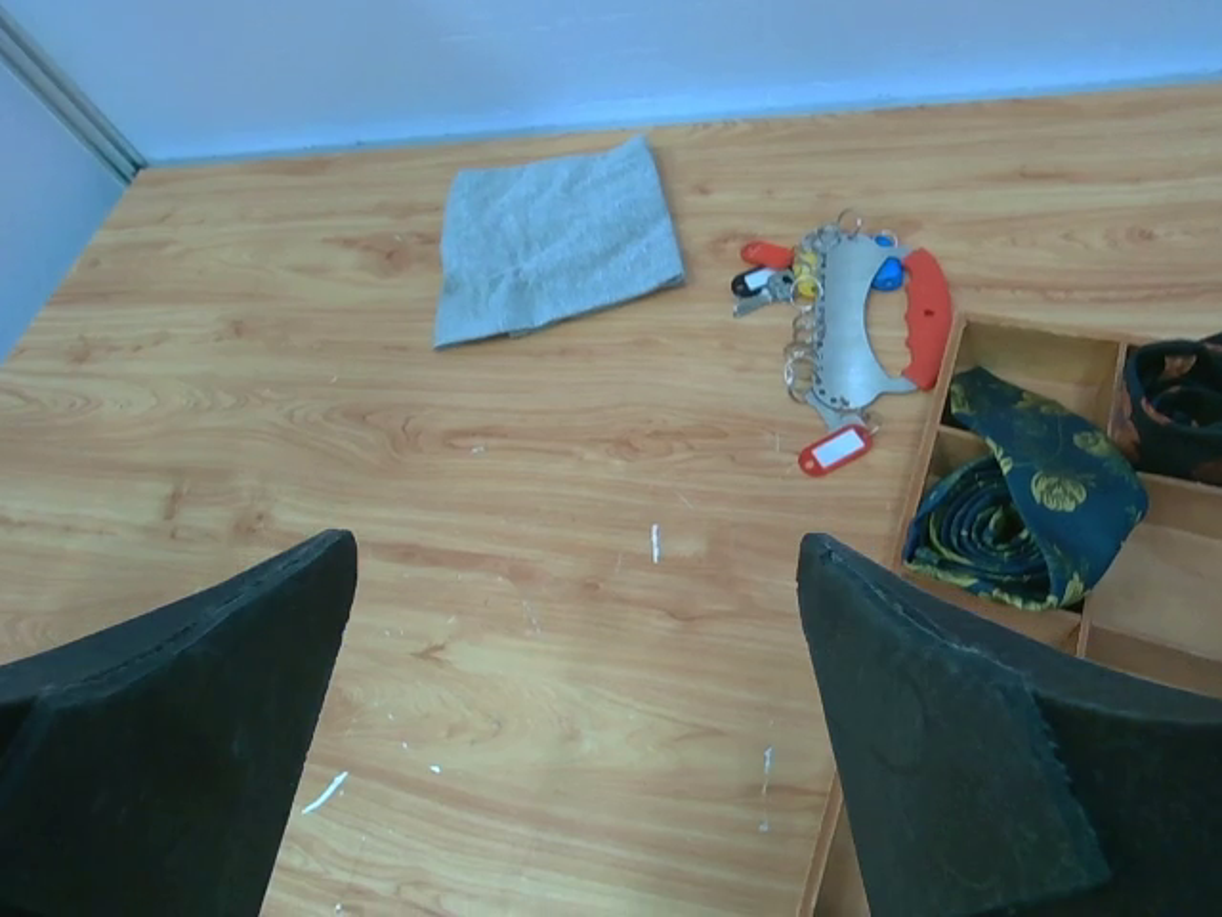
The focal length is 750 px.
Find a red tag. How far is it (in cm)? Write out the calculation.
Position in the image: (850, 440)
Edge pixels: (801, 467), (869, 433)
Size in the image = √((869 − 801)² + (467 − 433)²) = 76 px
True size ≈ 4.8 cm
Depth = focal length × true size / size in the image = 750 × 4.8 / 76 = 47.4 cm
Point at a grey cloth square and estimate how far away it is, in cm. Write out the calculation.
Position in the image: (554, 239)
Edge pixels: (443, 261), (670, 218)
Size in the image = √((670 − 443)² + (261 − 218)²) = 231 px
True size ≈ 18.9 cm
Depth = focal length × true size / size in the image = 750 × 18.9 / 231 = 61.4 cm
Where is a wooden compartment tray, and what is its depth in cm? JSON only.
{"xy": [1148, 621], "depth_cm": 36.3}
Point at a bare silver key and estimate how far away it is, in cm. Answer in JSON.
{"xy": [778, 291], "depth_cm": 54.4}
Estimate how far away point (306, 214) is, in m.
0.755
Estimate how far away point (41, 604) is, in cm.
57.7
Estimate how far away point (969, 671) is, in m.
0.081
